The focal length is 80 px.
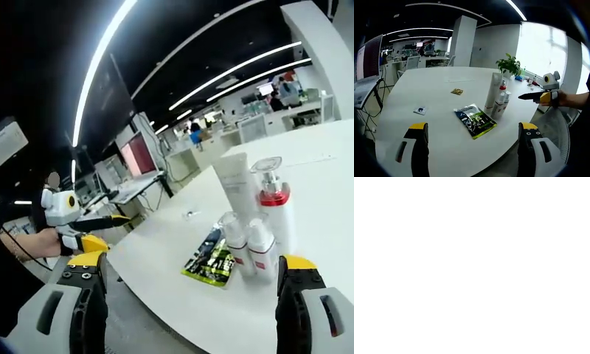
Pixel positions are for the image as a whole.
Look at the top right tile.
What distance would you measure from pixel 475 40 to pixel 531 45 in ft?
9.36

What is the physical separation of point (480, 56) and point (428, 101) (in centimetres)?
355.1

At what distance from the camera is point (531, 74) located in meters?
1.88

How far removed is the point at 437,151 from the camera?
15.3 cm

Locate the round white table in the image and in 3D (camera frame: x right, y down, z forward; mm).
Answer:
(427,92), at (-276, 23, 416)

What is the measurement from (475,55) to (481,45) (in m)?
0.61

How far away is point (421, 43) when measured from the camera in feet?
11.61

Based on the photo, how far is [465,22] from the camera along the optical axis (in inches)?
88.42

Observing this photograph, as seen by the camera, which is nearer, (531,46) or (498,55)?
(531,46)

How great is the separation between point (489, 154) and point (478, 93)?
0.39m

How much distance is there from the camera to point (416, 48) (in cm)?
347.7

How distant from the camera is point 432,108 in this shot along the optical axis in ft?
1.01

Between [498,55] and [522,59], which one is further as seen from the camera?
[498,55]

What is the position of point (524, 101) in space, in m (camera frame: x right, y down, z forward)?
(0.395, 0.100, 0.505)

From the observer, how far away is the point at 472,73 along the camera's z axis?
932 millimetres

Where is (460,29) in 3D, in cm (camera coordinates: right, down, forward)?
(-51.4, -224.3, 232.4)

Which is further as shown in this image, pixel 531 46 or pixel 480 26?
pixel 480 26

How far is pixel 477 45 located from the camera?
3.53 metres

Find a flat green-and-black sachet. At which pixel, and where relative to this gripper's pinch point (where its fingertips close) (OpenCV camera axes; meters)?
[475, 120], offset (0.009, 0.075, 0.170)
